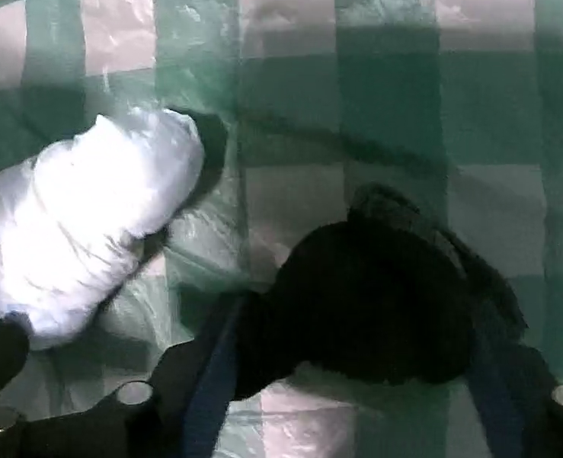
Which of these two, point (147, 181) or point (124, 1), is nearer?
point (147, 181)

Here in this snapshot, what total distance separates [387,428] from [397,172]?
3.20 inches

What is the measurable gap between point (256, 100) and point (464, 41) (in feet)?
0.21

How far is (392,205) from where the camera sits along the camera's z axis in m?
0.13

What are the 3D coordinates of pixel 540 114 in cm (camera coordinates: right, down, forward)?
(7.6, -3.3, 12.0)

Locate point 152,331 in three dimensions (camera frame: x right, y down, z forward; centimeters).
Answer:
(-4.5, 3.5, 15.6)

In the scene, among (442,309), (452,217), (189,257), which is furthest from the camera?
(189,257)

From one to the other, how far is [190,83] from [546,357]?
142 mm

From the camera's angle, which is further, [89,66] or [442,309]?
[89,66]

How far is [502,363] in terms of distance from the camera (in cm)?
8.5

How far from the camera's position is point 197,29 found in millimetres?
138

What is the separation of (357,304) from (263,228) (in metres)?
0.04

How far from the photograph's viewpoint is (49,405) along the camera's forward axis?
16.4 cm

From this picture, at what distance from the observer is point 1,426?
71 mm

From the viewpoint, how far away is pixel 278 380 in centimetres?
14.7

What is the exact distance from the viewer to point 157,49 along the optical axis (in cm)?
14.3

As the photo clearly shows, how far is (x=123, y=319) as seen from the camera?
0.16 m

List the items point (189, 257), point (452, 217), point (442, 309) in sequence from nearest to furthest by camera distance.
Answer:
point (442, 309) < point (452, 217) < point (189, 257)

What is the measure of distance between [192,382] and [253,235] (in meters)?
0.07

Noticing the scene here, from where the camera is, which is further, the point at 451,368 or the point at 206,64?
the point at 206,64

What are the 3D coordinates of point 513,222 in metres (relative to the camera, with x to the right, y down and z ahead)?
(0.068, -0.001, 0.127)

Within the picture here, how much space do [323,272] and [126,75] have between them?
9.3 centimetres

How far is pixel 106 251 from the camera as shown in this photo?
0.396 ft
